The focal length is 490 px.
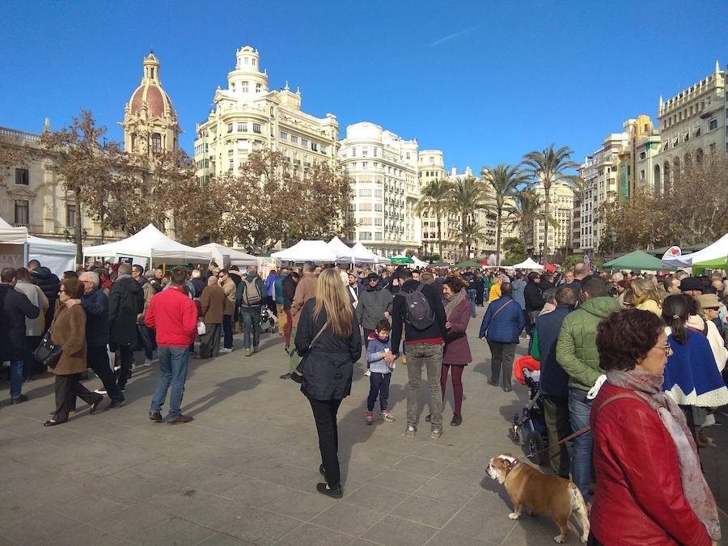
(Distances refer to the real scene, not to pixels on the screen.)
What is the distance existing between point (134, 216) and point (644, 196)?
38.7 meters

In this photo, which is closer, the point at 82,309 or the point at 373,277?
the point at 82,309

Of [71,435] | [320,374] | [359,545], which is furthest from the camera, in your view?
[71,435]

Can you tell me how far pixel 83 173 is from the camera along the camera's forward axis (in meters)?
28.4

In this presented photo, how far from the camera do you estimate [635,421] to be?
177 cm

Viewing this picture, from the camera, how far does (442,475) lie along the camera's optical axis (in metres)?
4.65

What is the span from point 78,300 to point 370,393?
3886 mm

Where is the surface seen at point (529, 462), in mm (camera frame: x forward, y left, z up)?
(5066, -1696, -1941)

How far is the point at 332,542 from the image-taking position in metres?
3.46

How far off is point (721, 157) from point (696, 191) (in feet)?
31.0

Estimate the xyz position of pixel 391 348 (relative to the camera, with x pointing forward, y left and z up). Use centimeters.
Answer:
(593, -33, -90)

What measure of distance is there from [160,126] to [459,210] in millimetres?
36069

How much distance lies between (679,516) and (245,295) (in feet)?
33.1

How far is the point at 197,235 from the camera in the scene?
4153 centimetres

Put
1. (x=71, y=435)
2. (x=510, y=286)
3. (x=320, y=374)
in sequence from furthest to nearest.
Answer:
1. (x=510, y=286)
2. (x=71, y=435)
3. (x=320, y=374)

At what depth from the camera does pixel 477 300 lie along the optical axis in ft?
80.7

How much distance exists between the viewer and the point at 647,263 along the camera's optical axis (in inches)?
758

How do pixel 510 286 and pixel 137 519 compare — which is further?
pixel 510 286

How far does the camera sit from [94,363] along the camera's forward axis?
21.7 feet

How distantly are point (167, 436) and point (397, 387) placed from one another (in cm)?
395

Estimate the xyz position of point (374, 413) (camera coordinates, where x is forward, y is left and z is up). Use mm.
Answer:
(6762, -138, -1926)

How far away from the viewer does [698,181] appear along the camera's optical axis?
31.0 meters

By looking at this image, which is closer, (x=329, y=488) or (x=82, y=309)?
(x=329, y=488)
